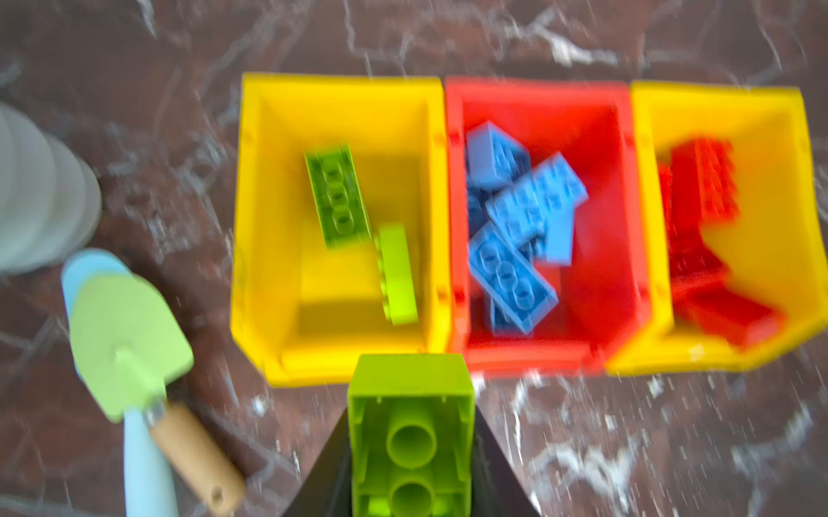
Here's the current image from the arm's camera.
1. How long would a straight line from the red plastic bin at (573, 119) to the green brick at (409, 393) be? Answer in cm.
Roughly 21.3 cm
2. Planning a pinch grasp: is the yellow bin at (306, 307) narrower than the 6 cm finger gap?
No
3. closest to cam between the red plastic bin at (573, 119) and the yellow bin at (306, 307)?
The red plastic bin
4. Does the red plastic bin at (573, 119) measure wider than 5 cm across?
Yes
